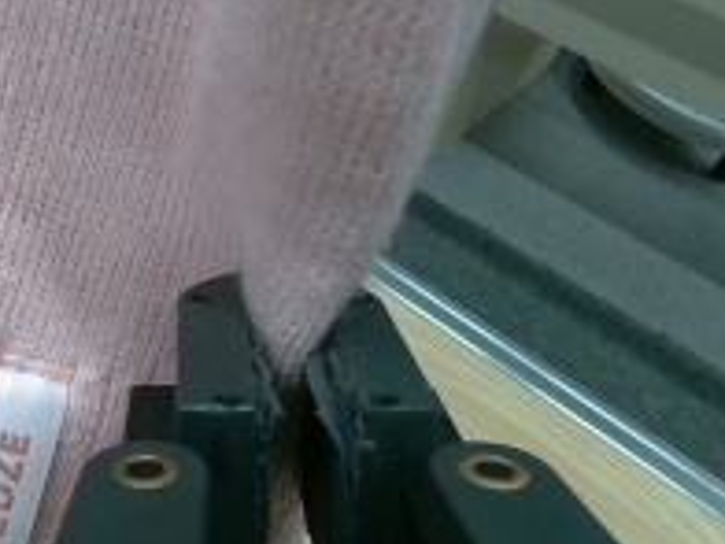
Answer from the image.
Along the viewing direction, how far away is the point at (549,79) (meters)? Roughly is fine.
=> 1.9 meters.
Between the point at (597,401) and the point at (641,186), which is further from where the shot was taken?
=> The point at (641,186).
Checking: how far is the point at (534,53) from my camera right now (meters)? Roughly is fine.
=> 1.8 meters.
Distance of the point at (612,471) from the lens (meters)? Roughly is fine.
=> 0.4 meters.
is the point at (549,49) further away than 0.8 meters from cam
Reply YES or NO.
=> YES.
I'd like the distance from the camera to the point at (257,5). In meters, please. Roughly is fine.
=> 0.1 meters.
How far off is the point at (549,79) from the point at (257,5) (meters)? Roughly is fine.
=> 1.9 meters.
